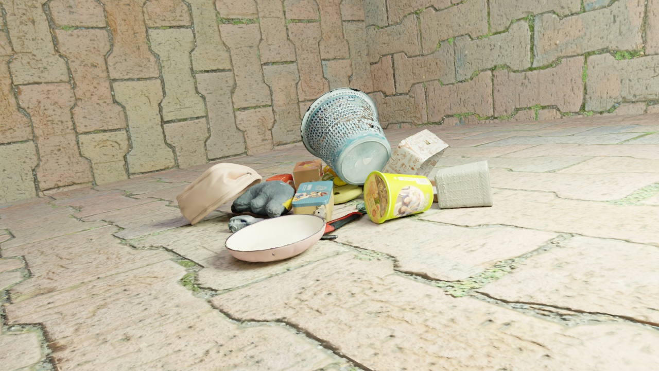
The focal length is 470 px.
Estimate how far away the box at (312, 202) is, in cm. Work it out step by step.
Edge pixels: (291, 201), (334, 201)
Actual size ≈ 10.1 cm
Apparent size = 334 − 291 = 43 px
Depth = focal length × actual size / apparent size = 470 × 10.1 / 43 = 110.4 cm
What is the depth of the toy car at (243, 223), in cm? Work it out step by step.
Edge pixels: (230, 231), (262, 218)
Actual size ≈ 8.1 cm
Apparent size = √((262 − 230)² + (231 − 218)²) = 35 px
Depth = focal length × actual size / apparent size = 470 × 8.1 / 35 = 108.8 cm
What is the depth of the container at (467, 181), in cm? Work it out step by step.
Edge pixels: (435, 184), (490, 184)
Actual size ≈ 12.3 cm
Apparent size = 490 − 435 = 55 px
Depth = focal length × actual size / apparent size = 470 × 12.3 / 55 = 105.1 cm
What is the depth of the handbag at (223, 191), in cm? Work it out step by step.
Edge pixels: (180, 212), (249, 167)
Actual size ≈ 22.5 cm
Apparent size = √((249 − 180)² + (212 − 167)²) = 82 px
Depth = focal length × actual size / apparent size = 470 × 22.5 / 82 = 129.0 cm
